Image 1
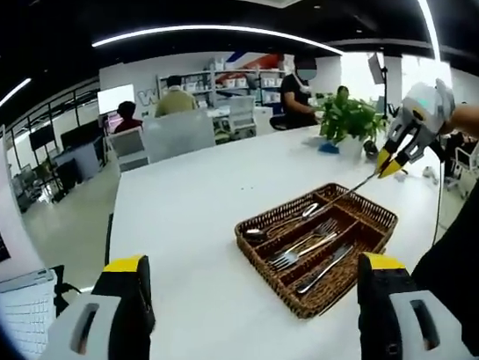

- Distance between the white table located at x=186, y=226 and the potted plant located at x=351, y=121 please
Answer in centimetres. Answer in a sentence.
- The white table located at x=186, y=226 and the potted plant located at x=351, y=121 sit about 78.4 centimetres from each other.
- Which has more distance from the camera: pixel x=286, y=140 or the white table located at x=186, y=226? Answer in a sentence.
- Out of the white table located at x=186, y=226 and pixel x=286, y=140, the one further from the camera is pixel x=286, y=140.
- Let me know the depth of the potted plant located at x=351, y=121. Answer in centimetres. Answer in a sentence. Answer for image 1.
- The distance between the lens and the potted plant located at x=351, y=121 is 69.3 centimetres.
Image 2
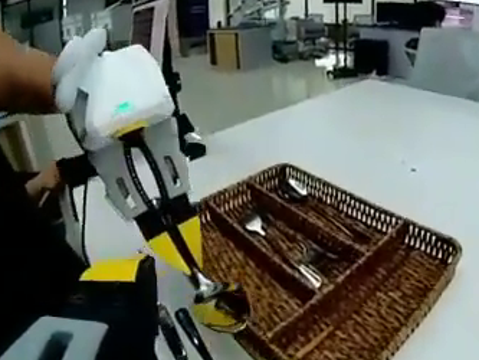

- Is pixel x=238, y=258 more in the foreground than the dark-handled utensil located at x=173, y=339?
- No.
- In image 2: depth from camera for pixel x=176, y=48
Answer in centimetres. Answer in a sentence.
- Pixel x=176, y=48 lies at roughly 598.3 centimetres from the camera.
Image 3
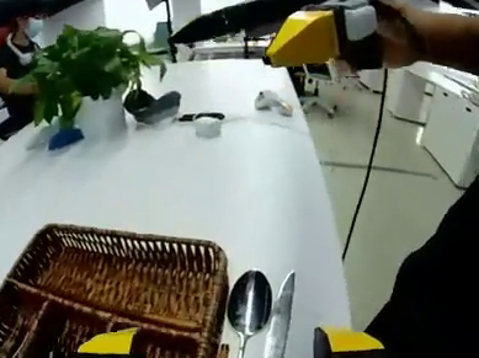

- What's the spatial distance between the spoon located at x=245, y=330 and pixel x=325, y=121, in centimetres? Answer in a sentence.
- From the spoon located at x=245, y=330 to pixel x=325, y=121 it is 269.1 centimetres.
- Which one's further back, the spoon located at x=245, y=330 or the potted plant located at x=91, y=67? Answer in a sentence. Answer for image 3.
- Ranking the spoon located at x=245, y=330 and the potted plant located at x=91, y=67 by depth, the farther comes out as the potted plant.
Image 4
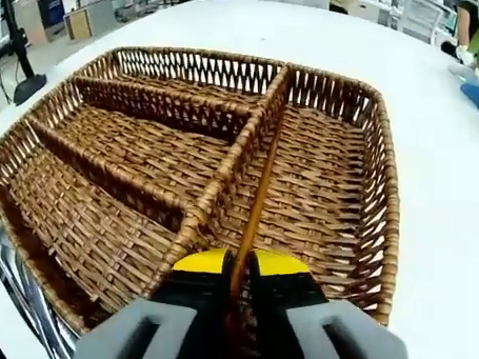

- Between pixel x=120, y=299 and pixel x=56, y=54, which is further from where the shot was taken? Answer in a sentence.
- Looking at pixel x=56, y=54 and pixel x=120, y=299, the one further back is pixel x=56, y=54.
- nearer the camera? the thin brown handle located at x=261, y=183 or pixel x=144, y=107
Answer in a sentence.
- In the depth comparison of the thin brown handle located at x=261, y=183 and pixel x=144, y=107, the closer one is the thin brown handle located at x=261, y=183.
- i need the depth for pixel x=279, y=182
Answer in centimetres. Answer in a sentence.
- Along the camera's viewing axis, pixel x=279, y=182 is 16.7 centimetres out.
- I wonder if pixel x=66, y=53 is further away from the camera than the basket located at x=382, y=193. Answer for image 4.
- Yes.
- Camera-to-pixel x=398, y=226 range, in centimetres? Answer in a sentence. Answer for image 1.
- The z-distance from the camera to pixel x=398, y=226 is 37.0 centimetres.
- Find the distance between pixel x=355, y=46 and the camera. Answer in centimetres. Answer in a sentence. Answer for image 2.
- The distance between the camera and pixel x=355, y=46 comes out to 409.2 centimetres.
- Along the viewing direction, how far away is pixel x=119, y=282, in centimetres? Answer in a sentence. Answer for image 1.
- Pixel x=119, y=282 sits 6.9 centimetres from the camera.
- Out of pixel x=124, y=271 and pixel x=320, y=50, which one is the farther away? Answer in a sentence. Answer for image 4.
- Measured from the camera, the farther of pixel x=124, y=271 and pixel x=320, y=50 is pixel x=320, y=50.
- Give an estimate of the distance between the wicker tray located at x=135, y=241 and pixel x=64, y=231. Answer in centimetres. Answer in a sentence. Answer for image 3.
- From the wicker tray located at x=135, y=241 to pixel x=64, y=231 it is 10.9 centimetres.
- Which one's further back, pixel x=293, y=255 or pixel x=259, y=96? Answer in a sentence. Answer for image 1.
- Of pixel x=293, y=255 and pixel x=259, y=96, the more remote from the camera is pixel x=259, y=96.
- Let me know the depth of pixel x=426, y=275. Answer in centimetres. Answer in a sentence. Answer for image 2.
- Relative to the camera, pixel x=426, y=275 sits at a depth of 32.8 centimetres.
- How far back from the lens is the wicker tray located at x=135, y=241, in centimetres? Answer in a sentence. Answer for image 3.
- Looking through the camera, the wicker tray located at x=135, y=241 is about 26.1 centimetres away.
